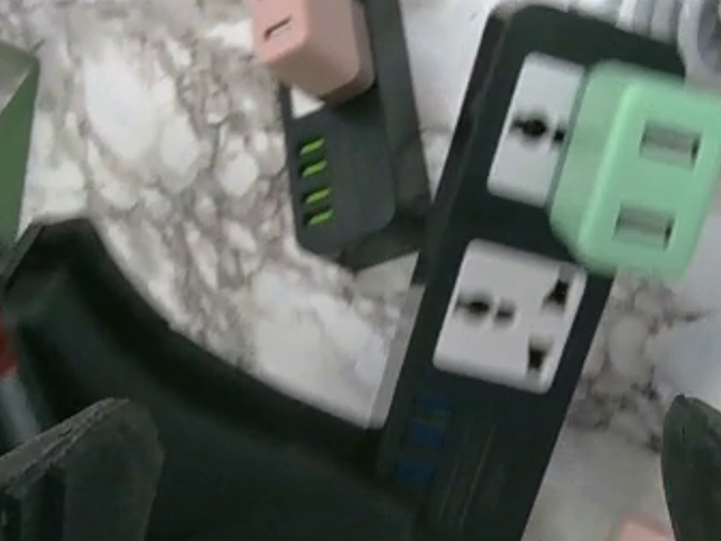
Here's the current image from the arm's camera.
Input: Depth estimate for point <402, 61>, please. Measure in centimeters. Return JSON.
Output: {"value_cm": 39.5}
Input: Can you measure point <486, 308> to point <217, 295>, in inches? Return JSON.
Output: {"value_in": 8.4}
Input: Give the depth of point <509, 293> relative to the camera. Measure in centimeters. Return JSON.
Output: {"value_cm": 24.6}
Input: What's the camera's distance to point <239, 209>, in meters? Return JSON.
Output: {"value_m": 0.441}
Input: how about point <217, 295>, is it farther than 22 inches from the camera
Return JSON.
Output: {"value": false}
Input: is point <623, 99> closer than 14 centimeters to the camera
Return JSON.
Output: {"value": false}
